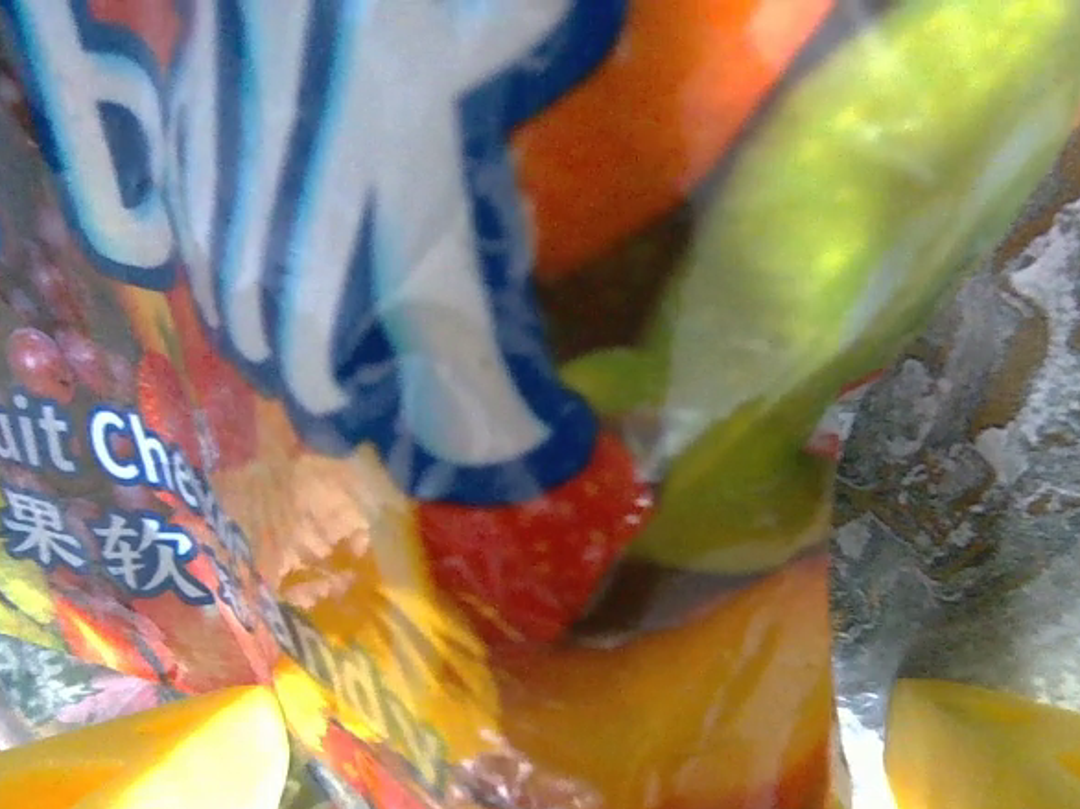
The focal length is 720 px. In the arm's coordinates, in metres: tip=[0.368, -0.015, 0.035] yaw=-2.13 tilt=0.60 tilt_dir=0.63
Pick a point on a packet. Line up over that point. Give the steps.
Packet: at (432, 332)
Where the gripper would land: (583, 715)
Gap right in the image ≈ 0.008 m (as if seen from straight overhead; perspective puts the point's pixel left of the landing spot)
Gap up in the image ≈ 0.052 m
Image right, in the arm's axes = (cos(yaw), sin(yaw)) = (cos(-2.13), sin(-2.13)) = (-0.531, -0.848)
Image up, in the arm's axes = (-sin(yaw), cos(yaw)) = (0.848, -0.531)
Move = gap right * image right + gap up * image up = 0.008 * (-0.531, -0.848) + 0.052 * (0.848, -0.531) = (0.040, -0.034) m
New position = tip + move = (0.368, -0.015) + (0.040, -0.034) = (0.408, -0.049) m
Length of the move = sqrt(0.040^2 + (-0.034)^2) = 0.052 m
Already lined up (within 0.02 m)? 0.052 >= 0.02, so no
